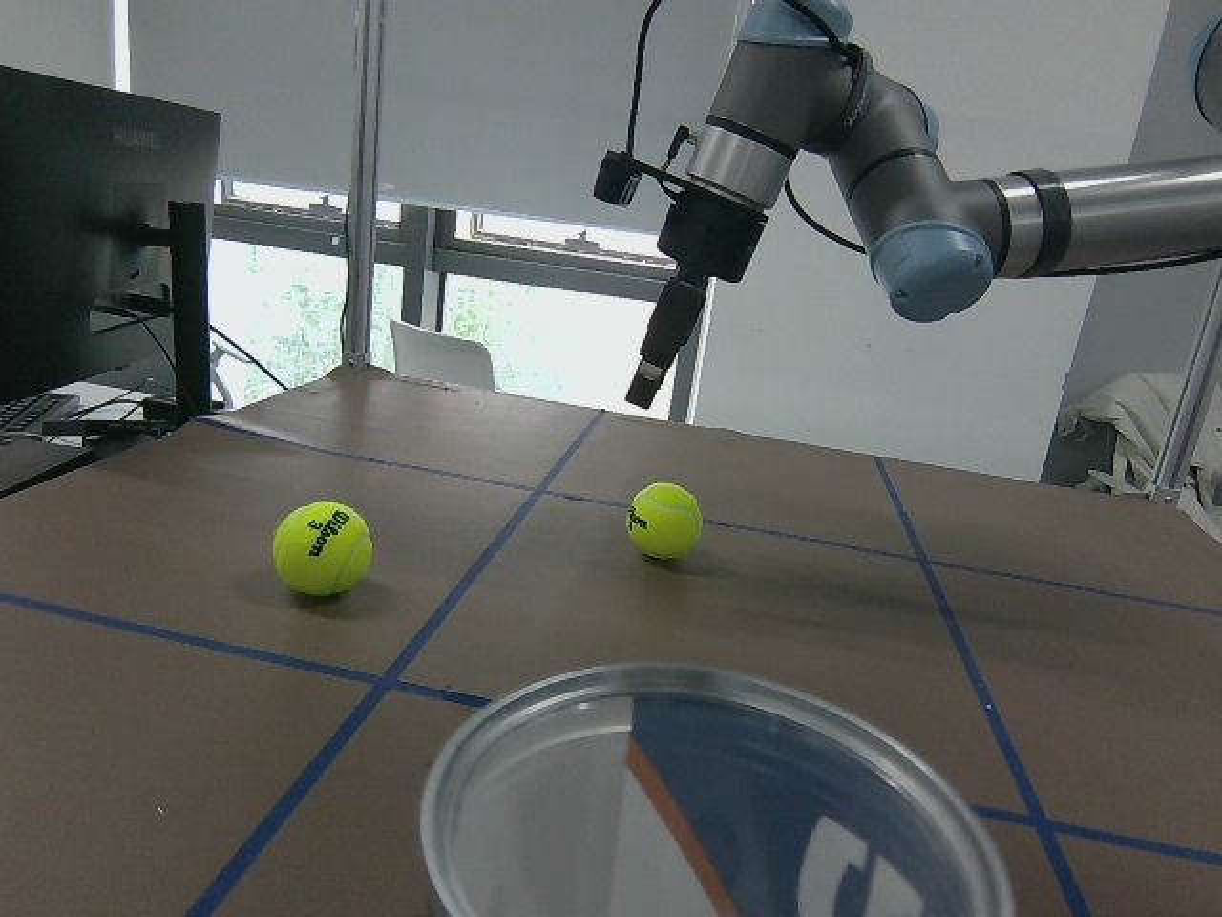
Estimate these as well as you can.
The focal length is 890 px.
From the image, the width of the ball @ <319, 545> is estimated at 0.067 m.
